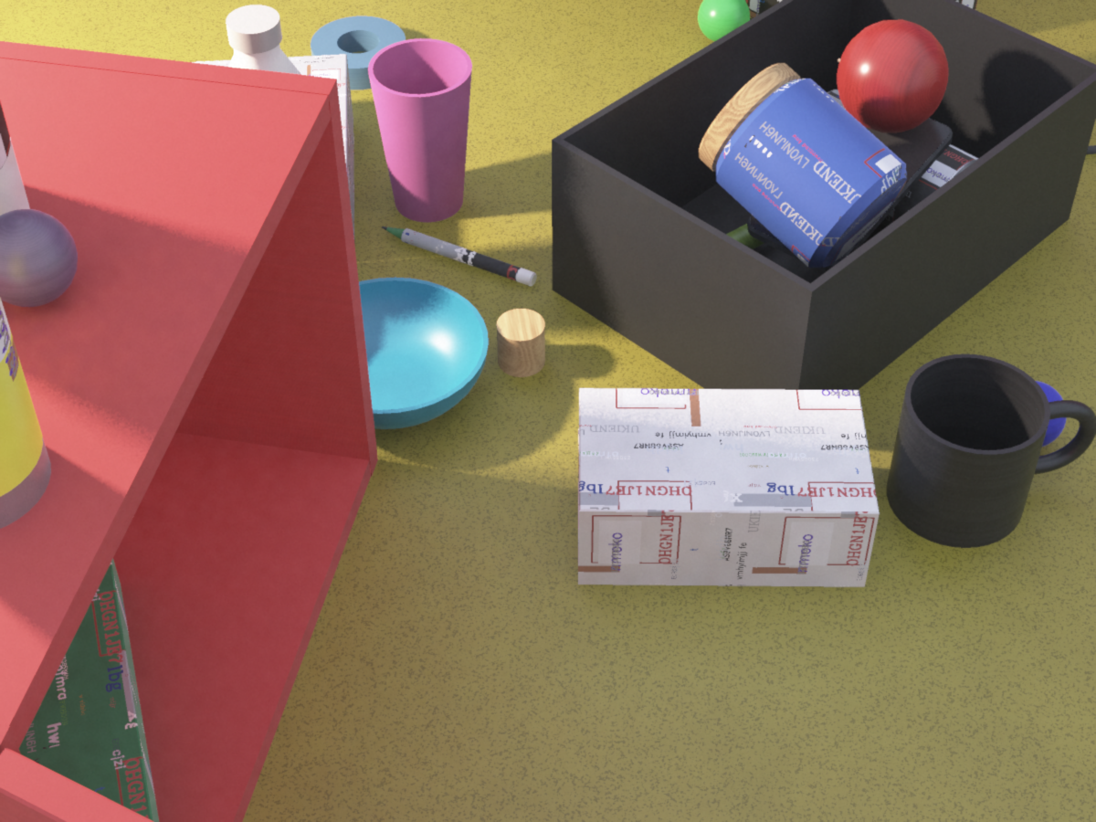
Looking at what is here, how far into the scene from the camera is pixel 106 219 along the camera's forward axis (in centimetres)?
74.6

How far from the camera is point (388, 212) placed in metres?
1.176

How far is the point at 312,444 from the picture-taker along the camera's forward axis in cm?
99.1

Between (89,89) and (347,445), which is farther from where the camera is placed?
(347,445)

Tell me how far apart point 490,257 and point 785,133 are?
0.778 feet

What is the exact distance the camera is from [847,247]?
1.040 m

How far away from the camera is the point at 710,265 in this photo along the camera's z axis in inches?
38.78

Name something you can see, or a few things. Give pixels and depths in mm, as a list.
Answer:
- pen (464, 255): 1130 mm
- ball (721, 16): 1294 mm

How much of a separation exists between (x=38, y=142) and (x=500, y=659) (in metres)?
0.352

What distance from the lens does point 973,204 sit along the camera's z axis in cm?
103.4

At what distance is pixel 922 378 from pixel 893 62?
0.223 m

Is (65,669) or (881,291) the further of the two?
(881,291)

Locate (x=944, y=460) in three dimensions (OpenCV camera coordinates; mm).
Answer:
(213, 27, 919)

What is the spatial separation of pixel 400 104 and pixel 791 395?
325mm

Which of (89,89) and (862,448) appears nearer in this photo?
(89,89)

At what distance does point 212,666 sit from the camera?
2.911ft

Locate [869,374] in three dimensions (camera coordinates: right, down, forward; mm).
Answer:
(197, -23, 1050)

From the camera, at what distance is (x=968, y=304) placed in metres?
1.106
